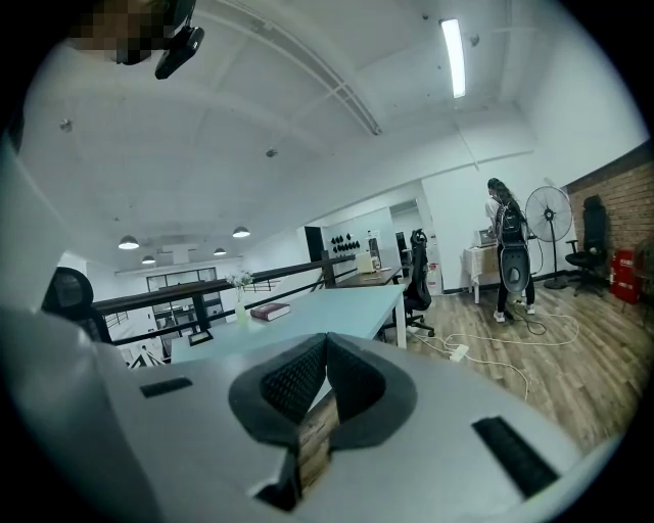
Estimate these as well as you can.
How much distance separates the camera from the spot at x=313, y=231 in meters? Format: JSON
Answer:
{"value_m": 4.98}
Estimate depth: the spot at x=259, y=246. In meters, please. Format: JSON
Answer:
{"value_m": 5.39}
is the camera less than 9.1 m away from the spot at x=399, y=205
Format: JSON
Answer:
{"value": true}
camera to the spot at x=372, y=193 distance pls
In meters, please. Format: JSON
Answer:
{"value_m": 2.76}
